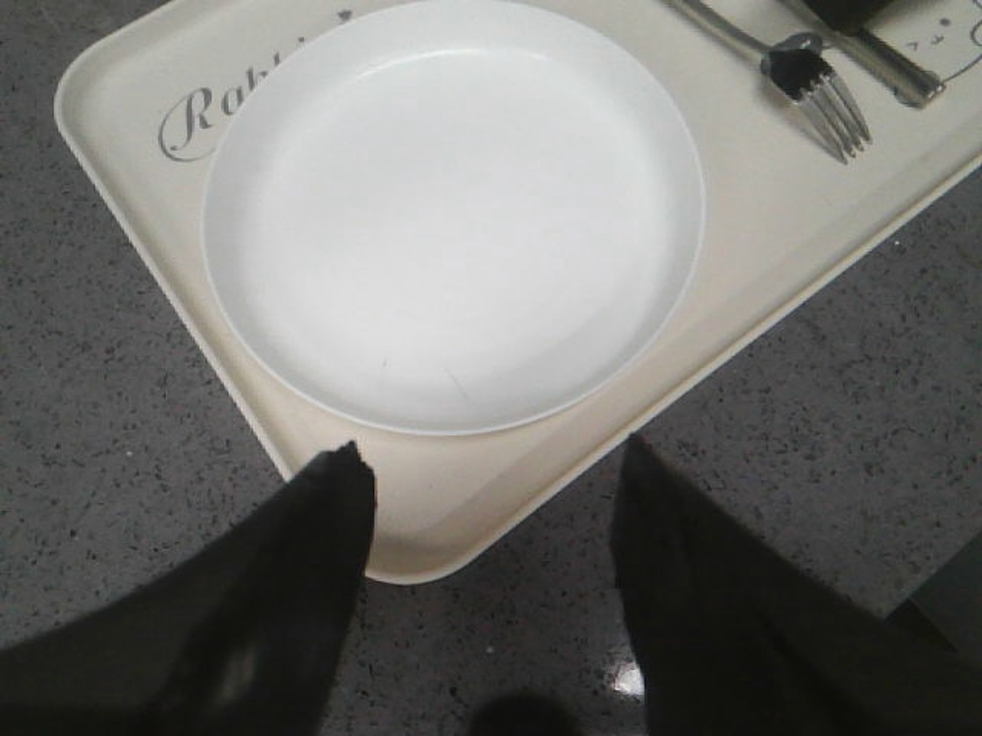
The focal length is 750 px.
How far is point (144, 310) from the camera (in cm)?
28.9
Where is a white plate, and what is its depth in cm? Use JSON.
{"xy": [454, 195], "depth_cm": 29.9}
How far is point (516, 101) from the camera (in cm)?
31.4
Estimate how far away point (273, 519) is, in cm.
9.2
